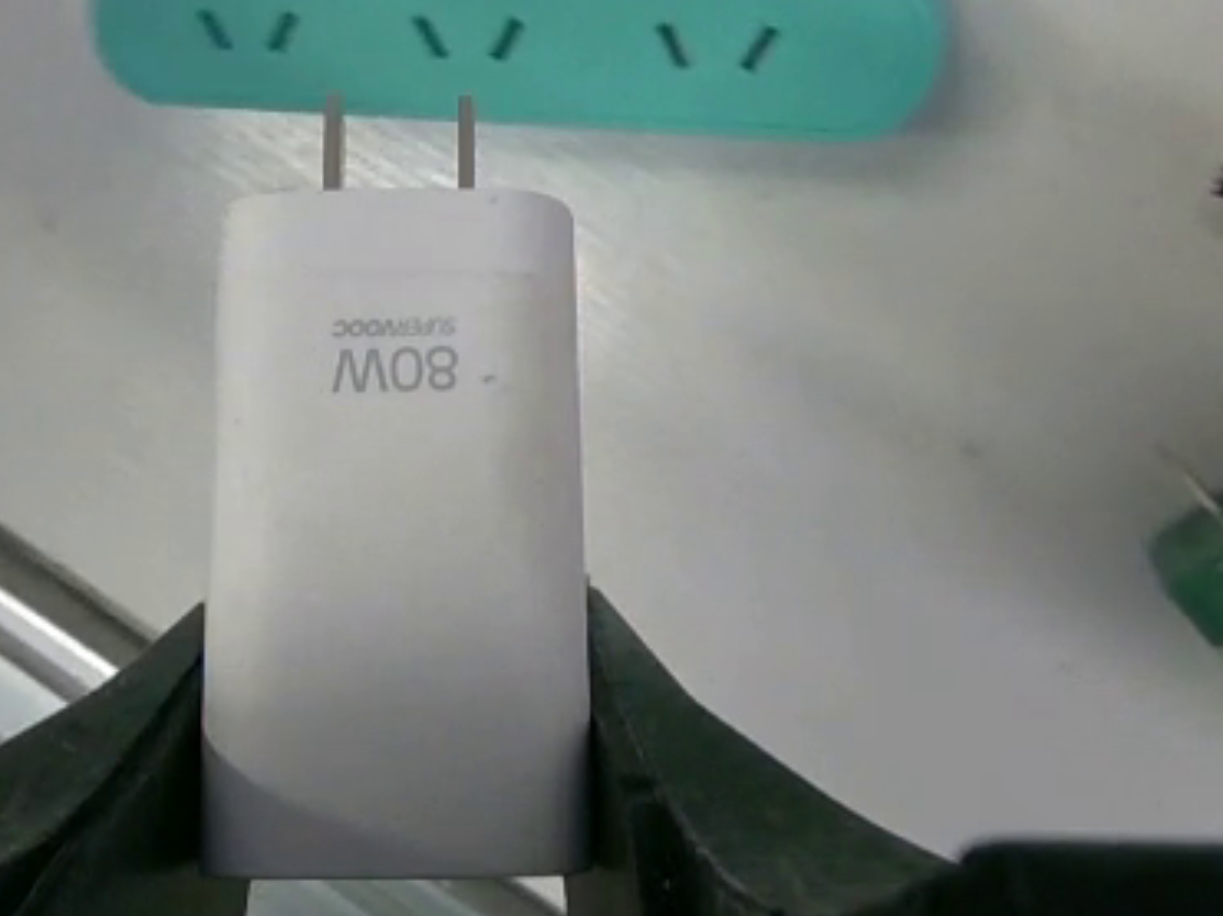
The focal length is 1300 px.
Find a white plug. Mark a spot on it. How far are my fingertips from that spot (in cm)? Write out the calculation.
Where the fingertips would meet: at (411, 614), depth ≈ 14.9 cm
White plug: at (400, 690), depth ≈ 10.2 cm
Ahead = object depth - fingertip depth = 10.2 - 14.9 = -4.7 cm
Right of the fingertips ≈ 0.1 cm
Down from the fingertips ≈ 0.0 cm
Total distance = √(ahead² + right² + down²) = √((-4.7)² + 0.1² + 0.0²) = 4.7 cm
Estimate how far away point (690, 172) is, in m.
0.243
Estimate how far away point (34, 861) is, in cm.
7.3
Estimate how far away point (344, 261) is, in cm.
10.7
